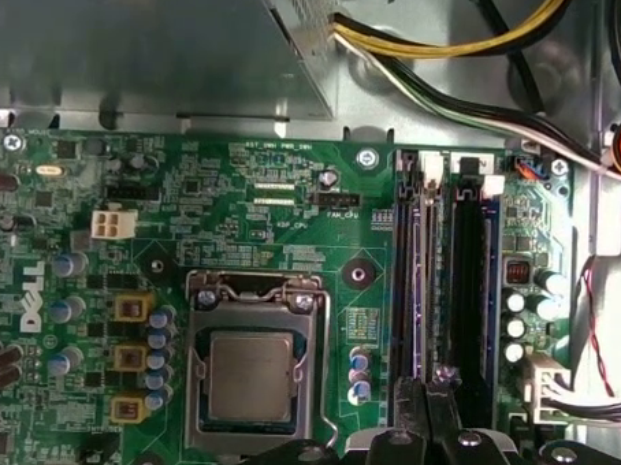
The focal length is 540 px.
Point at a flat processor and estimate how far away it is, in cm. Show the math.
Location: (249, 379)
Opposite edges: (250, 331), (250, 423)
Size in pixels = 423 - 331 = 92 px
Physical size ~ 3.3 cm
Depth = focal length * physical size / size in pixels = 540 * 3.3 / 92 = 19.4 cm
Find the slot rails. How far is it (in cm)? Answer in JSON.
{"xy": [468, 266], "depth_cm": 19.3}
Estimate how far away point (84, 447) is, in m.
0.20
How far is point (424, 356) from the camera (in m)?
0.20
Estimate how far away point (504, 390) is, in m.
0.20
